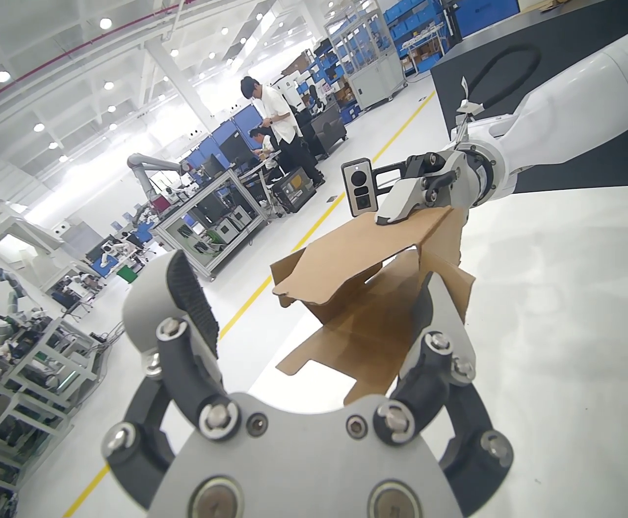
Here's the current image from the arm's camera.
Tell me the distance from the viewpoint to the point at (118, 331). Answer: 360.8 centimeters.
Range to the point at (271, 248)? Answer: 269.4 centimeters.
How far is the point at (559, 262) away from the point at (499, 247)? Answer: 9.3 centimeters.
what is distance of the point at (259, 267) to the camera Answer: 250.7 centimeters.
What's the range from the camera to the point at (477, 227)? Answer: 48.4 centimeters.
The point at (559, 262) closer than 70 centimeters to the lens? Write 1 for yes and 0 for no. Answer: 1
